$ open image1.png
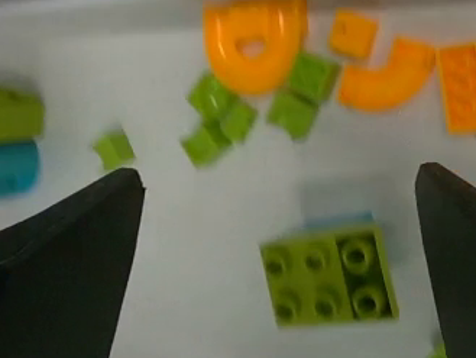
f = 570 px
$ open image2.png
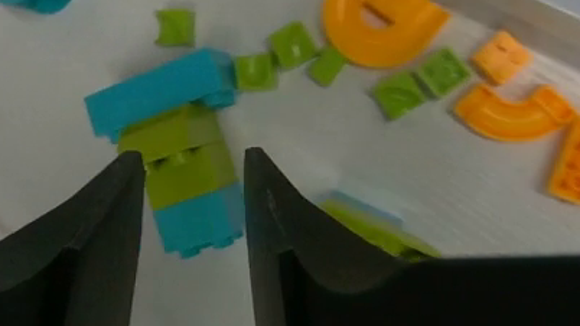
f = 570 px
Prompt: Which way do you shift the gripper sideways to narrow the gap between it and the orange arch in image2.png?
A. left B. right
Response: B. right

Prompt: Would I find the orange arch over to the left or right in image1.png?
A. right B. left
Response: A. right

